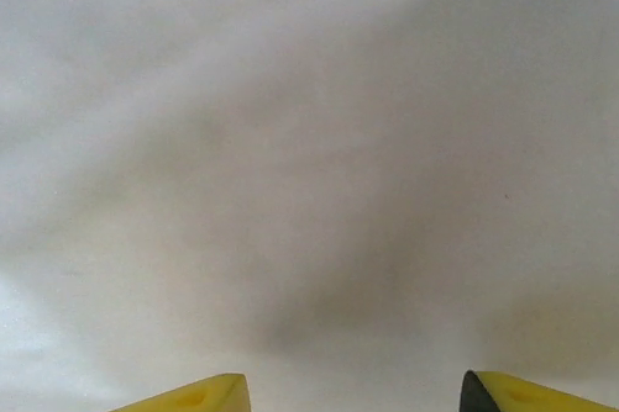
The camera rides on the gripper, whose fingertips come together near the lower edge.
the white cloth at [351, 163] depth estimate: 4 inches
Fingers up or down in cam image for the white cloth: up
